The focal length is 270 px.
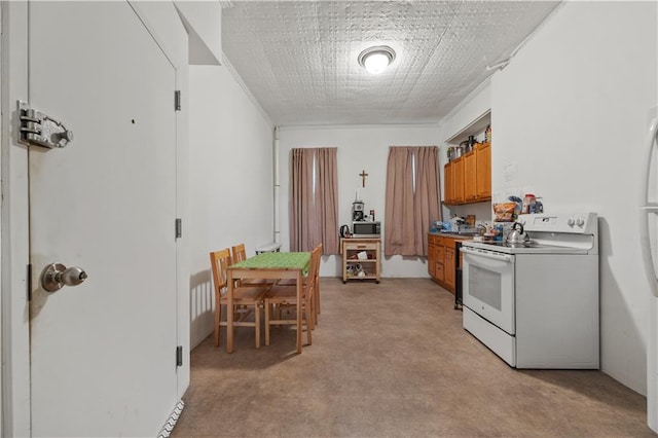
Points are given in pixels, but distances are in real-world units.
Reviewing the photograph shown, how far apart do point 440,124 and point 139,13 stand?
4902 mm

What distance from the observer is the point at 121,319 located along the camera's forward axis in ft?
3.33

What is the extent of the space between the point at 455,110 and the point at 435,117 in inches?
17.5

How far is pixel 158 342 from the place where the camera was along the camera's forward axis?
1.28 m

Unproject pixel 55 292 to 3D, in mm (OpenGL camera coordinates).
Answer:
(-757, -203, -743)

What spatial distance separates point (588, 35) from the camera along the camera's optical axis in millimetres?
1996

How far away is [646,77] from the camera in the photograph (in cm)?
163

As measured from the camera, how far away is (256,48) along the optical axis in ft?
9.19

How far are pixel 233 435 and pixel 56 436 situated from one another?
0.83 m

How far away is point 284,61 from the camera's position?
303cm

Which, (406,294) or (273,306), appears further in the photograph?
(406,294)

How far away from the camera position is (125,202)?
3.45 ft

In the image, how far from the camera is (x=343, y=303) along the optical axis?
11.6ft

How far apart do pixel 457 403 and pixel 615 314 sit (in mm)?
1305

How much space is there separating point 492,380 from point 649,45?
89.9 inches

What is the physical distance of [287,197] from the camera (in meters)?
5.19

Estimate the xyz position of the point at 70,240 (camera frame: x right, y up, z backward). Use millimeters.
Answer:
(-768, -63, -798)

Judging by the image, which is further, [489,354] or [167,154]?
[489,354]

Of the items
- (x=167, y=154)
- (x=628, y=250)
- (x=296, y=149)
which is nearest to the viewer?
(x=167, y=154)

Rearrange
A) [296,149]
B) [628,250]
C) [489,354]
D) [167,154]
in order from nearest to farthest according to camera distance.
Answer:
1. [167,154]
2. [628,250]
3. [489,354]
4. [296,149]

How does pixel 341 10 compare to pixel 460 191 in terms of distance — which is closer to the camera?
pixel 341 10

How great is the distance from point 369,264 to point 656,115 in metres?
4.04

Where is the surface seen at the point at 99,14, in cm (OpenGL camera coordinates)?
(-78, 69, -91)
